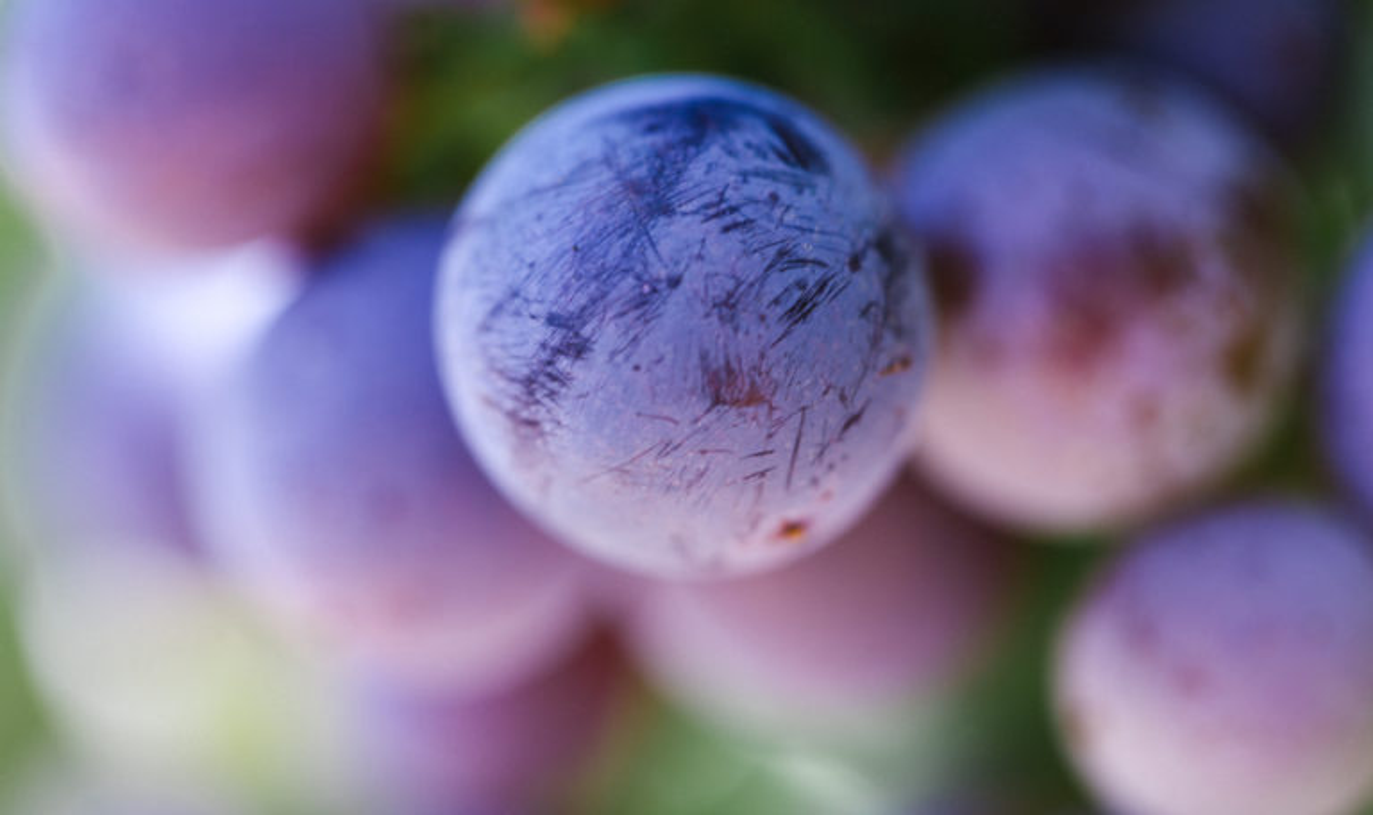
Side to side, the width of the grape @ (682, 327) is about 1.6cm.
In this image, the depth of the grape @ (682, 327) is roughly 6.6cm.
